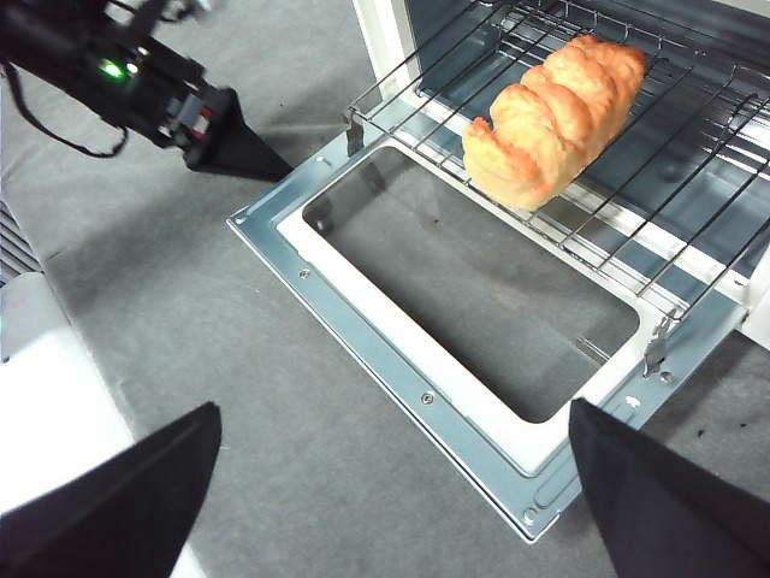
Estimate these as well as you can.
**Question:** How far is the bread at (556, 111) from the tool's pointing line, up or down, in the wrist camera image (centimeters)? Just the number. Count up as positive.
**Answer:** 5.6

**Question:** Along the tool's pointing axis, how far past the tip is the bread at (556, 111) (centimeters)? Just the number.
**Answer:** 17.9

**Question:** The bread at (556, 111) is to the right of the end effector, true? True or false?
**Answer:** True.

